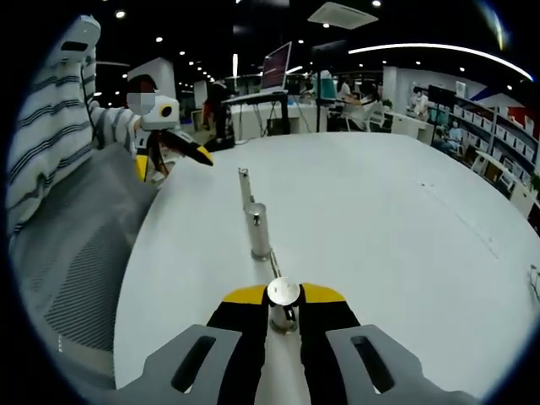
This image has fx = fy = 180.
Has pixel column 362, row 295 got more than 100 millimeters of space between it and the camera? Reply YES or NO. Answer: YES
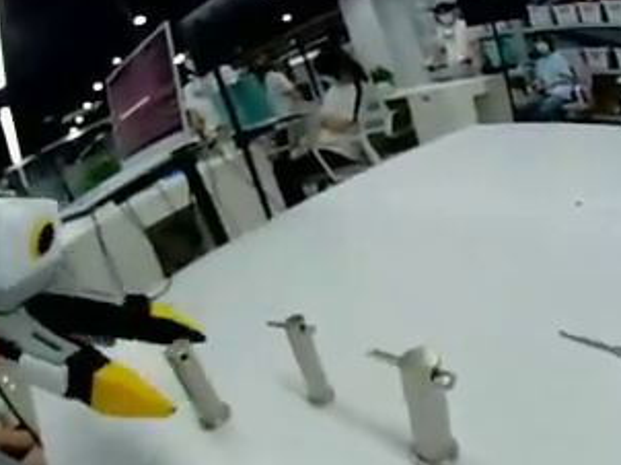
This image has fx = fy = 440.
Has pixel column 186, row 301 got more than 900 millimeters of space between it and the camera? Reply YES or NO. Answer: NO
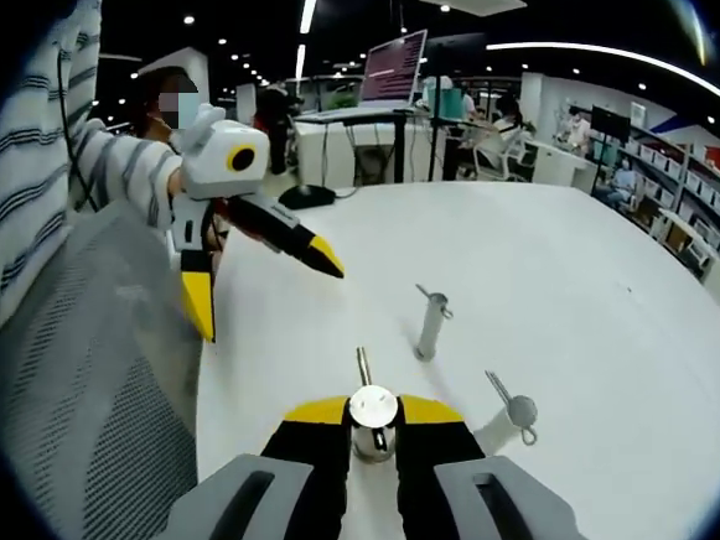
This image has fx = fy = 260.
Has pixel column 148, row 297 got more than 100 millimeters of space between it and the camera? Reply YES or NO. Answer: YES
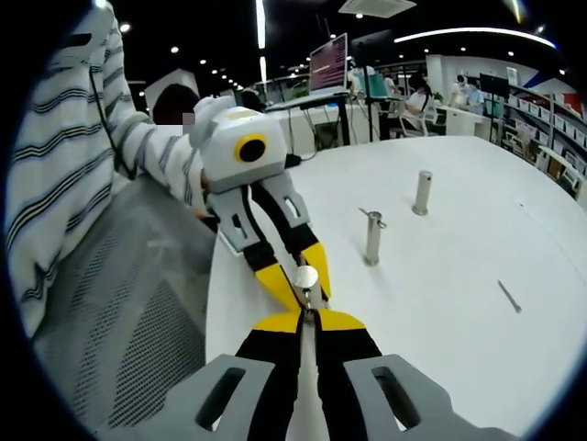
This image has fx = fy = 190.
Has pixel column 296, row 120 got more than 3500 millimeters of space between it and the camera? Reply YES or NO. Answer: NO
